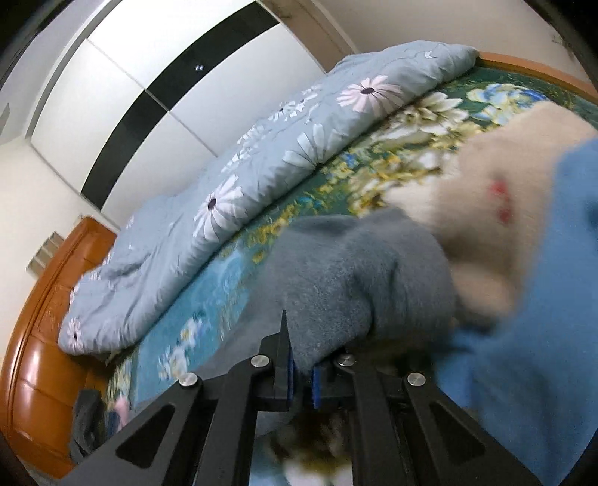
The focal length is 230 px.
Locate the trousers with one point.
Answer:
[355,276]

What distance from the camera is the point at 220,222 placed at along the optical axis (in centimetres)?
48.9

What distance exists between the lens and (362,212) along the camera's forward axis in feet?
1.003

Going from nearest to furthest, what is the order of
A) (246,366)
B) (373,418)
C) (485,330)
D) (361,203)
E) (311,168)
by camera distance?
(373,418) < (246,366) < (485,330) < (361,203) < (311,168)

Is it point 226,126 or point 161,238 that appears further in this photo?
point 226,126

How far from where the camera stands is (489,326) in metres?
0.122

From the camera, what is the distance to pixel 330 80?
2.365 feet

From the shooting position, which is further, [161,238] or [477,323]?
[161,238]

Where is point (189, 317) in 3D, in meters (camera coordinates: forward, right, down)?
(0.473, -0.247, 0.134)

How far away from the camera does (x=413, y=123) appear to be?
1.113 ft

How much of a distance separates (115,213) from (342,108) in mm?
1930

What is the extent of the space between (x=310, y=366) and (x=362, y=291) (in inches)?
1.54

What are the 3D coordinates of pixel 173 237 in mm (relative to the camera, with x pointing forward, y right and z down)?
(668, -400, -66)

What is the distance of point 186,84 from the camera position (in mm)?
1085

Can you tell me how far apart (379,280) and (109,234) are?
1.846 m

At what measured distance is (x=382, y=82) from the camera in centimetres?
35.1

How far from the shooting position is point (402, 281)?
0.316 feet

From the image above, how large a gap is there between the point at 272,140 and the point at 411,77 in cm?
37.3
